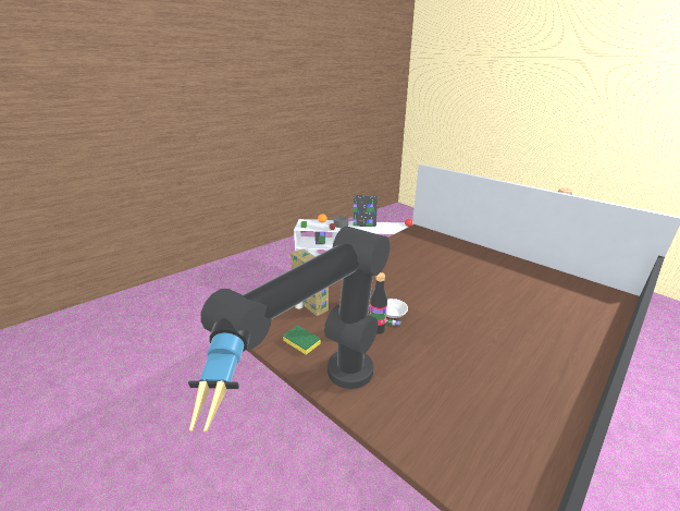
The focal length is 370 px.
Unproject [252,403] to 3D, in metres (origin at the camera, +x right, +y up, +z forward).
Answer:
(-0.500, -0.856, 2.111)

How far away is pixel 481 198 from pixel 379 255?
114.3 centimetres

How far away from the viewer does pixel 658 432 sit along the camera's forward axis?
6.418 ft

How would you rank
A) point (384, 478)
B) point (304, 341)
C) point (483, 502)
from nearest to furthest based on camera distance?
point (483, 502) → point (304, 341) → point (384, 478)

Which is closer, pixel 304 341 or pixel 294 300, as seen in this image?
pixel 294 300

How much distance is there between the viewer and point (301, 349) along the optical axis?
4.051 ft

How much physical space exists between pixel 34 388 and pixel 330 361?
83.84 inches

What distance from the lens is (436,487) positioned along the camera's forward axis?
85.0 centimetres

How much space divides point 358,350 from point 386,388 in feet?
0.594

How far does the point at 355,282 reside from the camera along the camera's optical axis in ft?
3.252

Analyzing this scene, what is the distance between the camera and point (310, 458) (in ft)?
5.978

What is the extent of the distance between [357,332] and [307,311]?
0.468 m

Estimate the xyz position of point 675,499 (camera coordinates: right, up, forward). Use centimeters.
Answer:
(151.4, -110.7, 165.2)

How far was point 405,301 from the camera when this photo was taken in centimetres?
151.1

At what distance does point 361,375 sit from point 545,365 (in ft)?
1.999

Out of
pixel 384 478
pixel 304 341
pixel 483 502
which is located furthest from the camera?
pixel 384 478

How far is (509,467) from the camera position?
2.925 ft

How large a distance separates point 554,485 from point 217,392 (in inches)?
31.47

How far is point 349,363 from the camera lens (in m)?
1.094

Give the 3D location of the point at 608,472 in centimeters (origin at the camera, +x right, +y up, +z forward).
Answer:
(129.3, -104.8, 176.2)

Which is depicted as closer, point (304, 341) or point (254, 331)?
point (254, 331)

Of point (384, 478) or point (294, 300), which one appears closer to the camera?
point (294, 300)

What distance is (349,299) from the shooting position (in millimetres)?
1012
